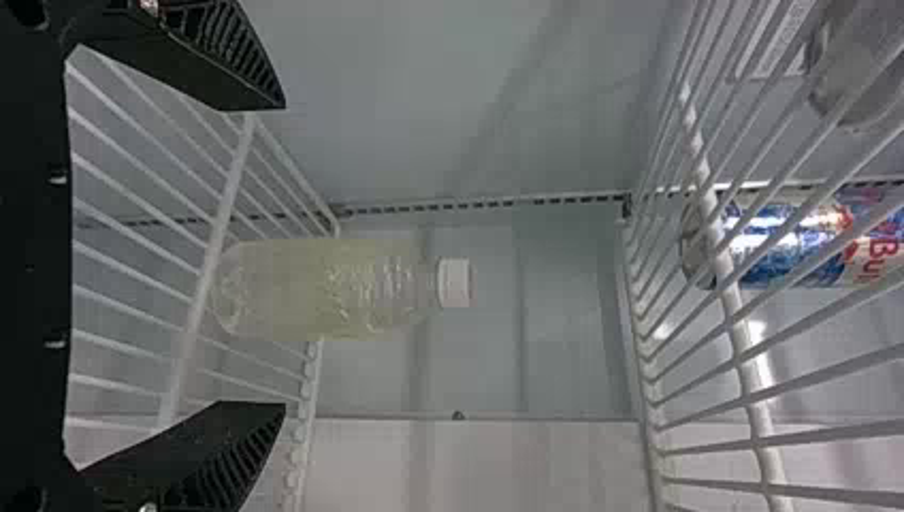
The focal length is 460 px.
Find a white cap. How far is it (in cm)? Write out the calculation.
Pixel: (453, 284)
Endpoints: (454, 259), (454, 306)
Apparent span = 306 - 259 = 47 px
Physical span ~ 2.7 cm
Depth = focal length * physical span / apparent span = 460 * 2.7 / 47 = 26.4 cm
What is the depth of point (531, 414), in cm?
38.9
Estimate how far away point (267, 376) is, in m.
0.419
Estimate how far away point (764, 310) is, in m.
0.398
